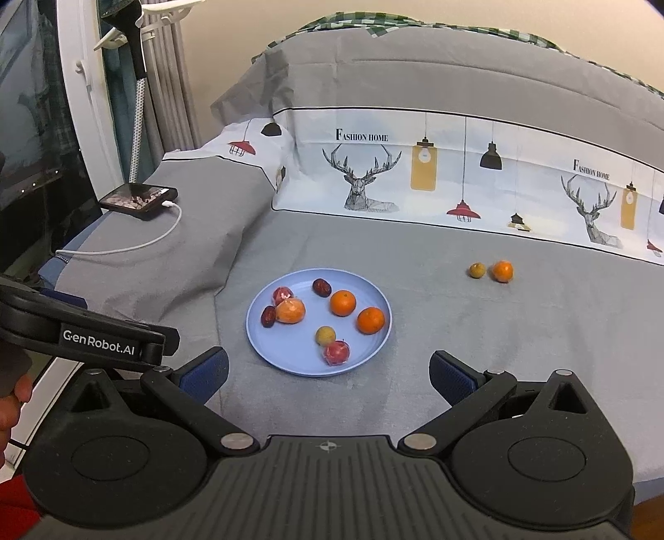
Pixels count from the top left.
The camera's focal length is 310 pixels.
<question>Is the separation between point x=208, y=117 and the camera under 50 in?</question>
<answer>Yes</answer>
<question>What's the additional depth of point x=365, y=168 compared with point x=367, y=348?</question>
<answer>~13.0 in</answer>
<question>Give the 3D distance separating point x=522, y=110 and point x=208, y=117.</question>
<answer>~41.0 in</answer>
<question>What's the distance from my viewpoint to point x=472, y=322?</question>
<answer>~16.4 in</answer>
<question>camera to point x=374, y=227 distance pls</question>
<answer>~24.8 in</answer>
<question>how far away is point x=365, y=168 from point x=316, y=411</question>
<answer>~22.9 in</answer>
<question>How much distance lies between point x=472, y=322 and point x=374, y=227, point to point?</question>
<answer>~11.6 in</answer>
<question>closest to cam between point x=522, y=110 and point x=316, y=411?</question>
<answer>Point x=316, y=411</answer>
